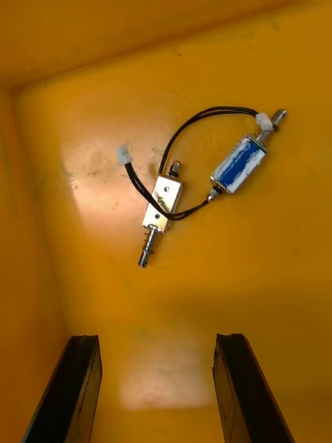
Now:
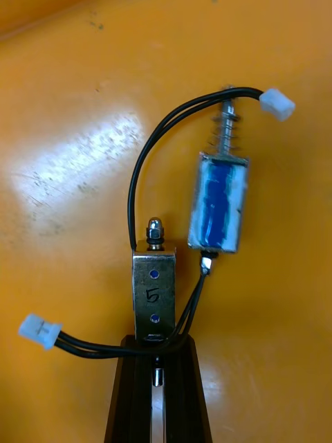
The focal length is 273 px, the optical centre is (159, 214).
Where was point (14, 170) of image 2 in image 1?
[113, 135]
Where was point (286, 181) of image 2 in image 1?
[284, 159]
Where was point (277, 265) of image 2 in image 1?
[273, 214]
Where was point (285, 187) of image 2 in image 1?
[283, 163]
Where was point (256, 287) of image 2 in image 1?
[258, 228]
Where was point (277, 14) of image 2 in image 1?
[288, 57]
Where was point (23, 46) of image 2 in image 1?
[131, 61]
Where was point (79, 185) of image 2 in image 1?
[152, 149]
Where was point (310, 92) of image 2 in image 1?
[304, 105]
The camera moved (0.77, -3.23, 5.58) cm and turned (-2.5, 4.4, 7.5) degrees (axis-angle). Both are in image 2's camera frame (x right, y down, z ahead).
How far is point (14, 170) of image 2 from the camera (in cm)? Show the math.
Match in image 1: (113, 135)
Lens distortion: small
With the camera's turn undone = (113, 135) rotated by (2.5, -4.4, -7.5) degrees = (79, 129)
Shift in x = 79 - 14 = 65 px
Pixels from centre = 79 - 159 = -80 px
Depth = (focal length * move right - pixels from centre * move ahead) / shift = (273 * 0.77 - (-80) * 5.58) / 65 = (210.21 - (-446.4)) / 65 = 656.61 / 65 = 10.1 cm
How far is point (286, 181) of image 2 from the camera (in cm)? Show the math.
Match in image 1: (284, 159)
Lens distortion: small
With the camera's turn undone = (284, 159) rotated by (2.5, -4.4, -7.5) degrees = (252, 134)
Shift in y = 134 - 181 = -47 px
Pixels from centre = 134 - 214 = -80 px
Depth = (focal length * move down - pixels from centre * move ahead) / shift = (273 * (-3.23) - (-80) * 5.58) / (-47) = (-881.79 - (-446.4)) / (-47) = -435.39 / (-47) = 9.3 cm
